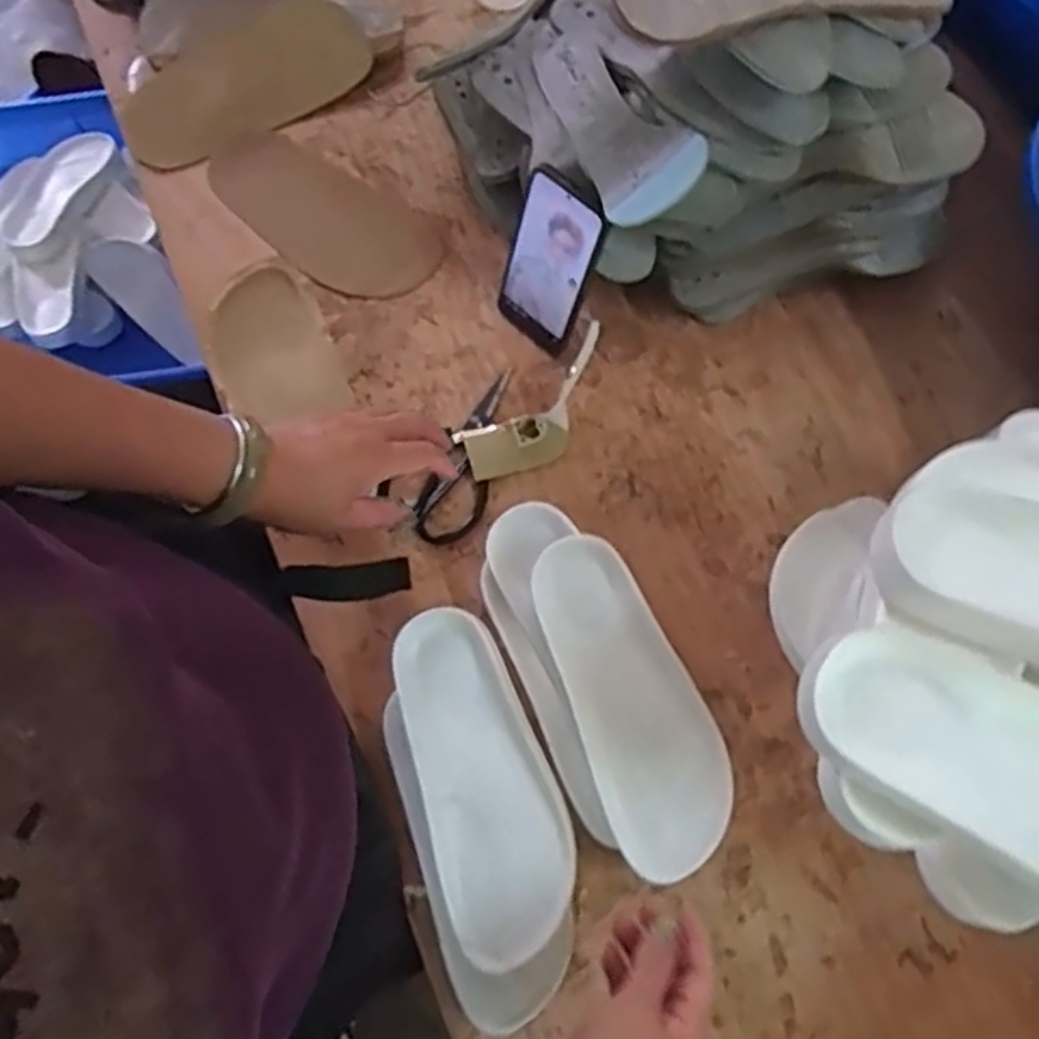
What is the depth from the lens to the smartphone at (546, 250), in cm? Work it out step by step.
Edges: (575, 185), (525, 336)
Physical size across the line of sight: about 13.4 cm
Size in the image = sqrt((575 - 525)^2 + (336 - 185)^2) = 159 px
Focal length: about 870 px
Distance = focal length * physical size / size in the image = 870 * 13.4 / 159 = 73.3 cm
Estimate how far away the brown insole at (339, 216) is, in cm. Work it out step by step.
Edges: (211, 157), (429, 278)
Physical size across the line of sight: about 23.9 cm
Size in the image = sqrt((429 - 211)^2 + (278 - 157)^2) = 249 px
Distance = focal length * physical size / size in the image = 870 * 23.9 / 249 = 83.5 cm
